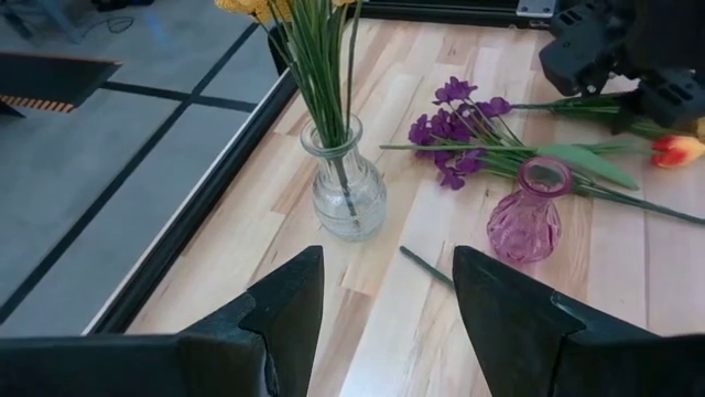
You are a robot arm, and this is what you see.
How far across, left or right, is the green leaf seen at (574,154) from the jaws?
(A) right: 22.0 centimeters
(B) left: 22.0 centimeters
(A)
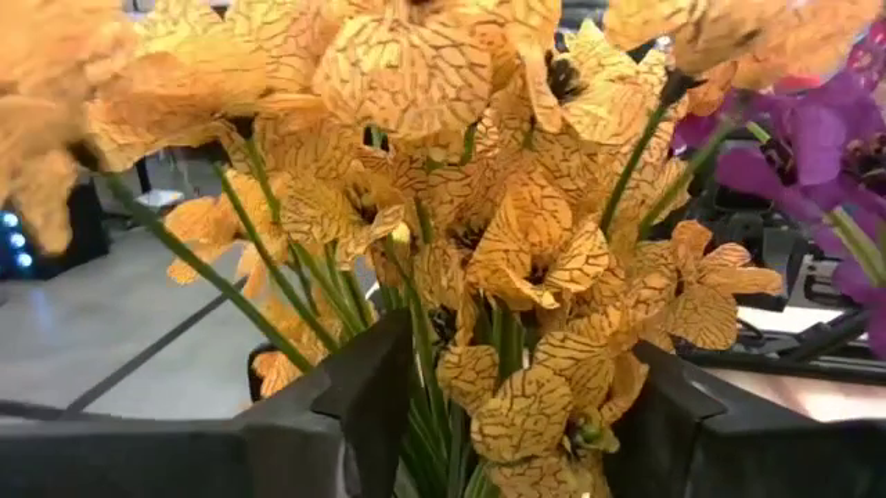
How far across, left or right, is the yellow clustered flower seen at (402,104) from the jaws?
left: 1.8 centimeters
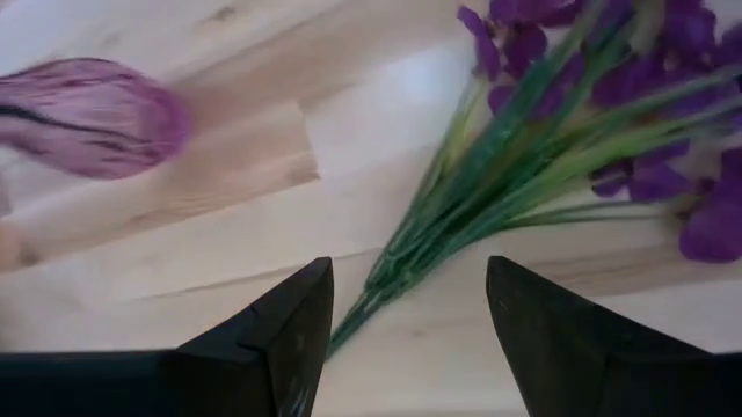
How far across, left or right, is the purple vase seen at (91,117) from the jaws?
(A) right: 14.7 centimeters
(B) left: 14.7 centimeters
(B)
